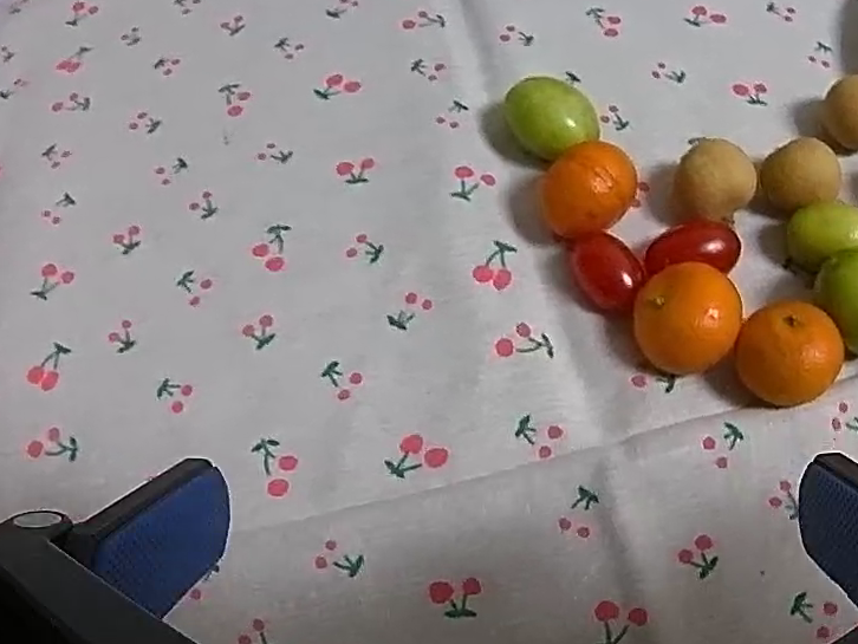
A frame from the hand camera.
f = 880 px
**For this image, determine the depth of the orange at (688,313). Roughly is fine. Spell it out.**
Ten inches

**Can you tell whether the orange at (688,313) is broader than 0.5 inches?**
Yes

